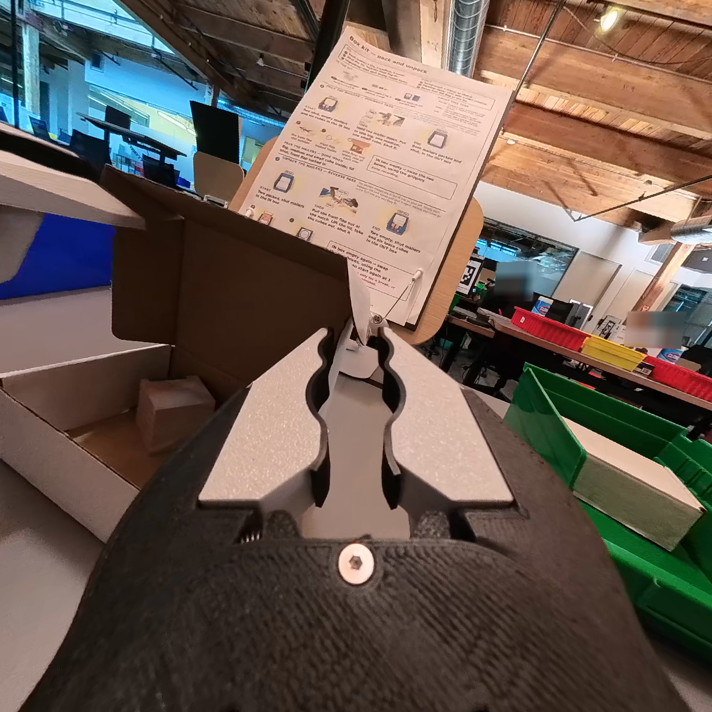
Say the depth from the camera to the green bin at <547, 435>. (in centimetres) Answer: 27.4 cm
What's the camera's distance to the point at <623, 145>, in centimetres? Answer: 412.1 cm
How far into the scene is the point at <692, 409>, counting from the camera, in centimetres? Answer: 149.9 cm
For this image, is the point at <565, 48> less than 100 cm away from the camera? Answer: no
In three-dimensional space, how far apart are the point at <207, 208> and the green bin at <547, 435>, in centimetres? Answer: 32.1 cm
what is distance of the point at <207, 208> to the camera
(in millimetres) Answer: 169 mm
